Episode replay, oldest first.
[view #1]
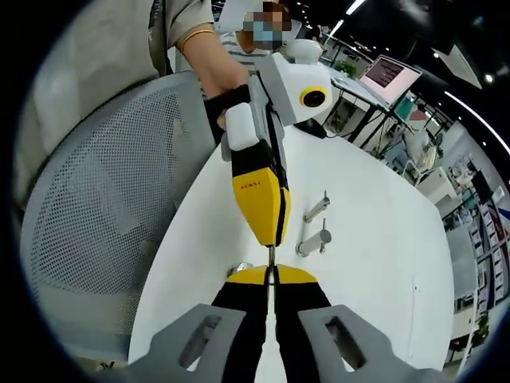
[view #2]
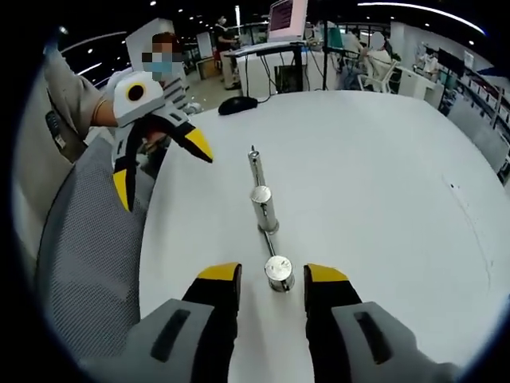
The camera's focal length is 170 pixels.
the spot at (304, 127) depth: 13.1 inches
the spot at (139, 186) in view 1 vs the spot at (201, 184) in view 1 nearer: The spot at (139, 186) in view 1
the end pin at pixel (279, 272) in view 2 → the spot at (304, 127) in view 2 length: 12.0 inches
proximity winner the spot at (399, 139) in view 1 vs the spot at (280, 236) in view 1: The spot at (280, 236) in view 1
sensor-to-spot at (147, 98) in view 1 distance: 6.1 inches
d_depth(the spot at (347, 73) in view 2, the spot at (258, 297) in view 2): 51.6 inches
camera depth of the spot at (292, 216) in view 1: 11.1 inches
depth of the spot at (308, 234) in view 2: 7.4 inches
